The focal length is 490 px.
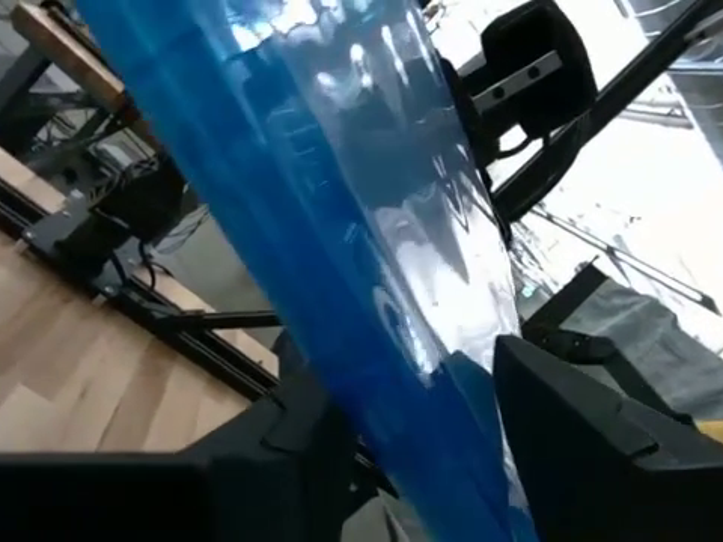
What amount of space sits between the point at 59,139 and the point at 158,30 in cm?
266.5

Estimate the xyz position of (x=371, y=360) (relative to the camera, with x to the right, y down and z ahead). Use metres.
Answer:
(0.002, 0.014, 0.078)

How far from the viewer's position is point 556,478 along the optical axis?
0.076 m

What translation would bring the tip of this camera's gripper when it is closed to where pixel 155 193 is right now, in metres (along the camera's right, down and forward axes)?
(-0.274, -0.117, 0.520)

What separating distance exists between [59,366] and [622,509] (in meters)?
0.601

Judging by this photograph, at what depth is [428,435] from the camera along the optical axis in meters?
0.085

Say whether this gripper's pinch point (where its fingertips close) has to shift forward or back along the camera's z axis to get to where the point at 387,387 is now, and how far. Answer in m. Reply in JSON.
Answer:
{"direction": "back", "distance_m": 0.028}

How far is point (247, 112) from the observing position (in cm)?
6.6

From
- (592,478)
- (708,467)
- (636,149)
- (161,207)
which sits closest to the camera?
(708,467)

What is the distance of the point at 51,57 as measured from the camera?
4.961 feet

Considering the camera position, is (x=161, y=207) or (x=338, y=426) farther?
(x=161, y=207)

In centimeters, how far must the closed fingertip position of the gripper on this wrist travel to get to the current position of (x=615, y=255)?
465.3

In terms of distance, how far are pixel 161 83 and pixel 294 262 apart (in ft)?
0.095

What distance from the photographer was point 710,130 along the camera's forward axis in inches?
111.70

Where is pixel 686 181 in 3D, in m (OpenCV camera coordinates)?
(2.561, -0.707, 3.660)

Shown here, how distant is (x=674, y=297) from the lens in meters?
3.875

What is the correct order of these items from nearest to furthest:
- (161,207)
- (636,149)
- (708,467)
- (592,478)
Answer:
(708,467) → (592,478) → (161,207) → (636,149)

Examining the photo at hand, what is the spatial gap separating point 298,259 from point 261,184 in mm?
12

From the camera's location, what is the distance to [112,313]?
0.675 metres

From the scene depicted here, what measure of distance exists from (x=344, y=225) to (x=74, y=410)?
1.776ft

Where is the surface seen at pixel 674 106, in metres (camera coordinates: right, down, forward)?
(2.239, -1.181, 3.330)

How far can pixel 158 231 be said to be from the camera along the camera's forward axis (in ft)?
2.193

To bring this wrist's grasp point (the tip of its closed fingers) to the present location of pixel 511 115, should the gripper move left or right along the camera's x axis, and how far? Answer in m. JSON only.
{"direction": "right", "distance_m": 0.067}

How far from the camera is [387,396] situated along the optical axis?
81mm

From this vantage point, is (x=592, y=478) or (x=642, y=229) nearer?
(x=592, y=478)

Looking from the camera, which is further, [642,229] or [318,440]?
[642,229]

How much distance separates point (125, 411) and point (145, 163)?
0.294m
